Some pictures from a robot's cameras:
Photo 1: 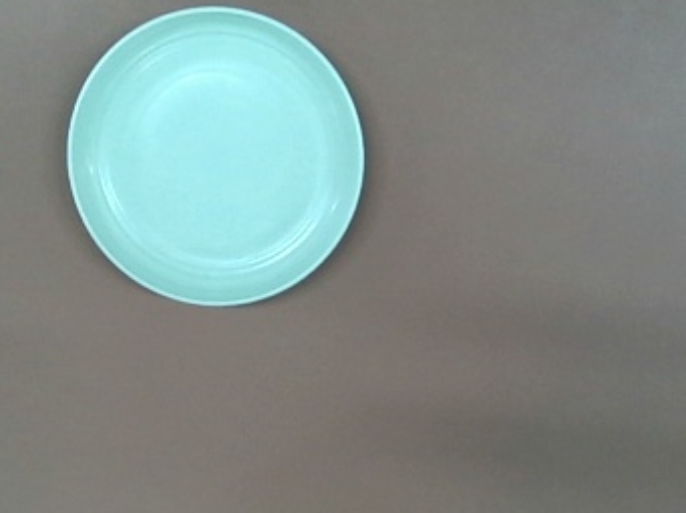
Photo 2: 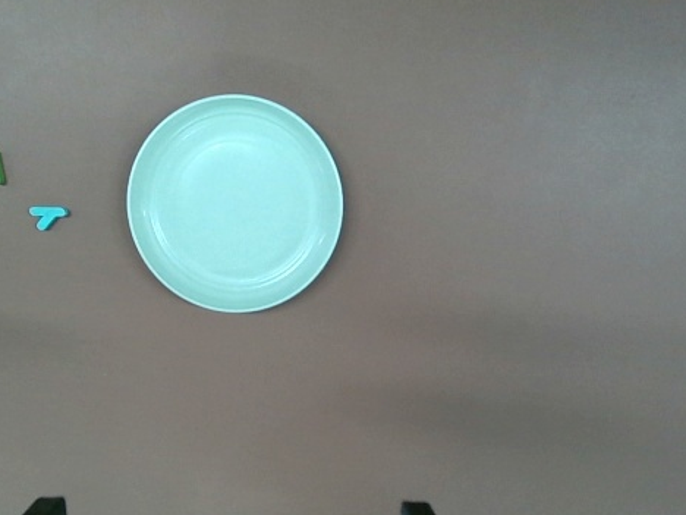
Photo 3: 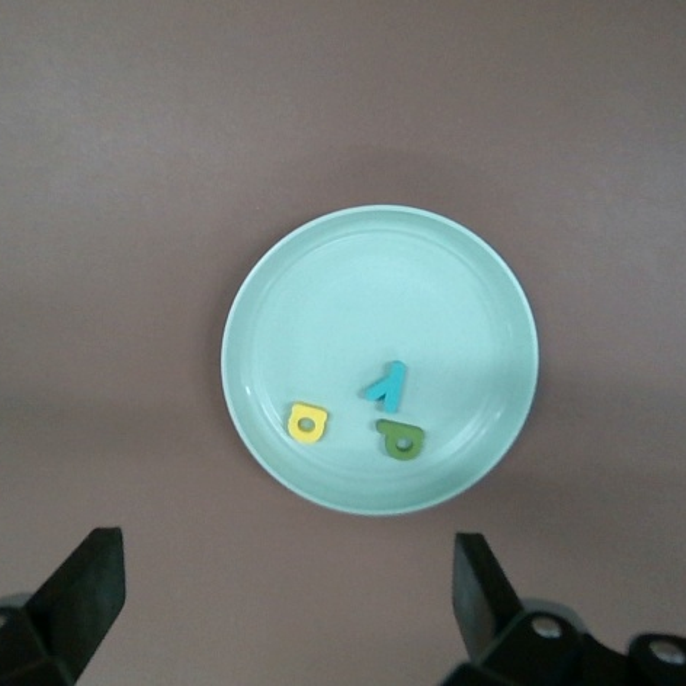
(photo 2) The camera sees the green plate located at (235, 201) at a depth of 0.54 m.
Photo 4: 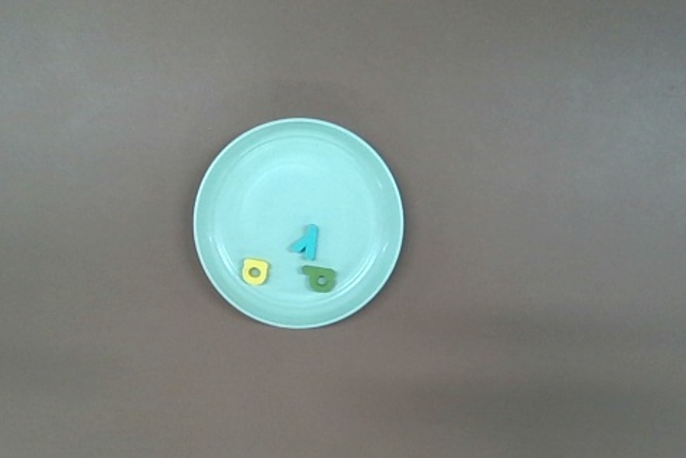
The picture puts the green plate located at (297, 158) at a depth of 0.53 m.
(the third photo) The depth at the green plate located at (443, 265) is 0.36 m.
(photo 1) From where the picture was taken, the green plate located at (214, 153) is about 0.54 m away.
